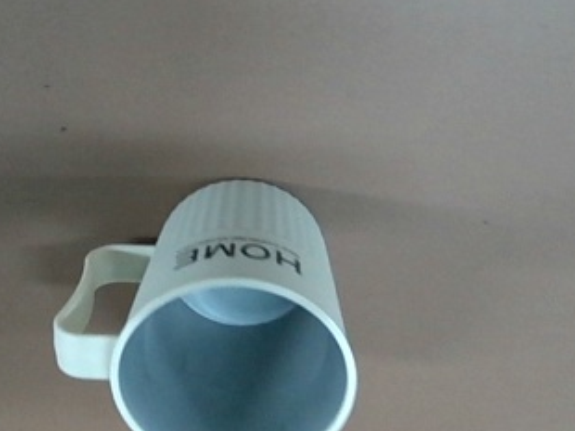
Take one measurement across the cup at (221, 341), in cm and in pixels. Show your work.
True size ≈ 8.7 cm
Edge pixels: (115, 403), (332, 278)
Size in pixels = √((332 - 115)² + (403 - 278)²) = 250 px
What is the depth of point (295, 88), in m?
0.297
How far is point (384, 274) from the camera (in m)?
0.330
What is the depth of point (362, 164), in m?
0.309
